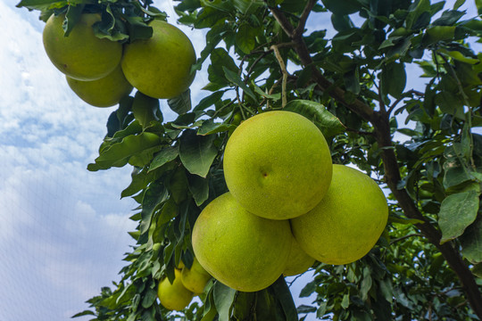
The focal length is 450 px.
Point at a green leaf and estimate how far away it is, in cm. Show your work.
Pixel: (124, 151)
Endpoints: (87, 168), (157, 135)
Size in pixels = √((157 − 87)² + (168 − 135)²) = 77 px
True size ≈ 11.5 cm
Depth = focal length × true size / size in pixels = 450 × 11.5 / 77 = 67.2 cm
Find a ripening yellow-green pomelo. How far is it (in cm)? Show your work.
Pixel: (278, 165)
Endpoints: (240, 125), (314, 206)
Size in pixels = √((314 − 240)² + (206 − 125)²) = 110 px
True size ≈ 13.8 cm
Depth = focal length × true size / size in pixels = 450 × 13.8 / 110 = 56.5 cm
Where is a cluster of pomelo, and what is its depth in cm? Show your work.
Pixel: (285, 205)
Endpoints: (194, 248), (360, 171)
Size in pixels = √((360 − 194)² + (248 − 171)²) = 183 px
True size ≈ 24.4 cm
Depth = focal length × true size / size in pixels = 450 × 24.4 / 183 = 60.0 cm
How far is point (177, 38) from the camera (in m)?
0.818
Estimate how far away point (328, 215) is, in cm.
60.1
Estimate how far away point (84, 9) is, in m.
0.770
